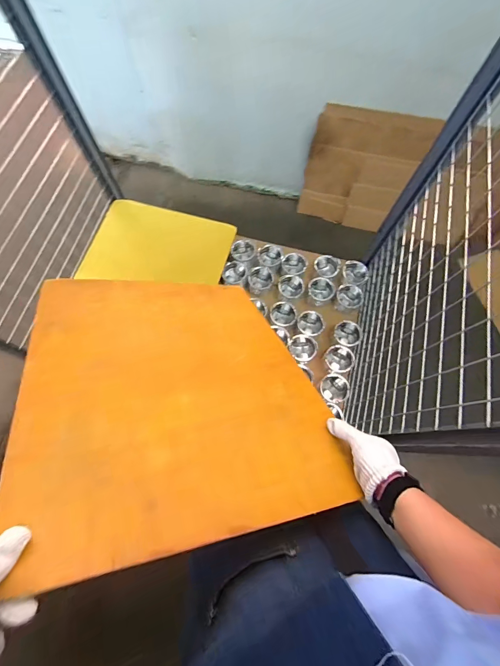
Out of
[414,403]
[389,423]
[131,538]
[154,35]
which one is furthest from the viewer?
[154,35]

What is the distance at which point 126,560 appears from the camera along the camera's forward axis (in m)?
0.361

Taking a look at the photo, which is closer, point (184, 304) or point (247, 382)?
point (247, 382)

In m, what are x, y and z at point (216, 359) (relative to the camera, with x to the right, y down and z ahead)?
(-0.069, 0.051, 0.658)

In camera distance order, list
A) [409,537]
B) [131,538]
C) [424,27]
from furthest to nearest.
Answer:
[424,27], [409,537], [131,538]

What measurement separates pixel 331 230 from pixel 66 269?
1.161m

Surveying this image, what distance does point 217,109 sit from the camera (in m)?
1.330

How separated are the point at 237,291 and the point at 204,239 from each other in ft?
2.175

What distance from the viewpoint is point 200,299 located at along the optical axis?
831 millimetres

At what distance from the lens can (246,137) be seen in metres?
1.419

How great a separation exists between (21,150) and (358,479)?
1.075m

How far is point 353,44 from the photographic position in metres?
1.030

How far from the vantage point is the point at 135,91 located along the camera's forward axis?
124.3 centimetres

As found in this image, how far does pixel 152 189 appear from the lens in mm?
1645

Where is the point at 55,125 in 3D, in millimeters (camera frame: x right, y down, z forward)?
(-551, -588, 890)

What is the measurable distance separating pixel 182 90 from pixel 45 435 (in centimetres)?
136.8

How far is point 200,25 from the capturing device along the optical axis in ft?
3.528

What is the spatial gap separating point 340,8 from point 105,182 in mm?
927

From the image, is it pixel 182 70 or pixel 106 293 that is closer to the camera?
pixel 106 293

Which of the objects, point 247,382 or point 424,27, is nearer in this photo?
point 247,382

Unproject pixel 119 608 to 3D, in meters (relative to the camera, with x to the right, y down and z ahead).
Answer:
(-0.440, 0.920, 1.123)

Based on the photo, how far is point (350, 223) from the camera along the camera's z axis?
1526 mm

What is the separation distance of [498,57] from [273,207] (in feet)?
3.604
